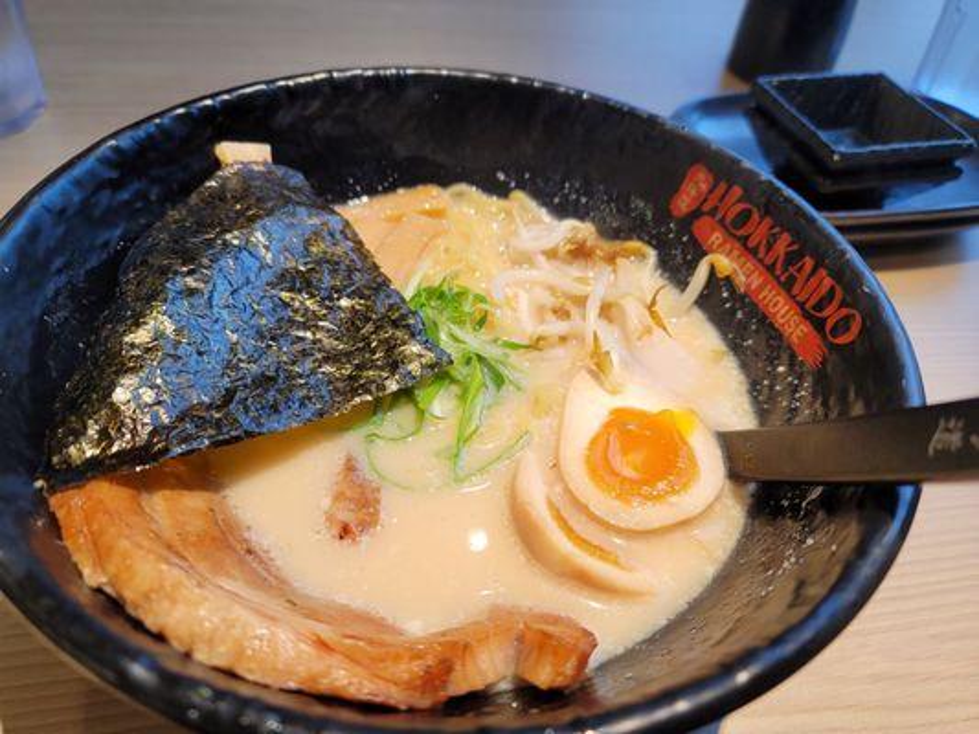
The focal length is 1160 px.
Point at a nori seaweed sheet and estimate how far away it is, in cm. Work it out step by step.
Pixel: (236, 329)
Edges: (48, 435), (371, 259)
Span in pixels = sqrt((371 - 48)^2 + (435 - 259)^2) = 368 px
Actual span: about 9.1 cm
Depth = focal length * actual span / span in pixels = 1160 * 9.1 / 368 = 28.7 cm
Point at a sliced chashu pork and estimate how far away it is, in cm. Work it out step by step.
Pixel: (263, 610)
Edges: (57, 492), (572, 683)
Span in pixels = sqrt((572 - 57)^2 + (683 - 492)^2) = 549 px
Actual span: about 11.4 cm
Depth = focal length * actual span / span in pixels = 1160 * 11.4 / 549 = 24.1 cm
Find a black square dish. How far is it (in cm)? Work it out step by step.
Pixel: (858, 120)
Edges: (753, 94), (972, 147)
Span in pixels = sqrt((972 - 753)^2 + (147 - 94)^2) = 225 px
Actual span: about 8.8 cm
Depth = focal length * actual span / span in pixels = 1160 * 8.8 / 225 = 45.4 cm
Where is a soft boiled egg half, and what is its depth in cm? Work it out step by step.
Pixel: (636, 454)
Edges: (564, 408), (711, 501)
Span in pixels = sqrt((711 - 564)^2 + (501 - 408)^2) = 174 px
Actual span: about 4.5 cm
Depth = focal length * actual span / span in pixels = 1160 * 4.5 / 174 = 30.0 cm
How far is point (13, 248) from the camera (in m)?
0.271
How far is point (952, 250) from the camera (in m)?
0.446
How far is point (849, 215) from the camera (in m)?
0.403
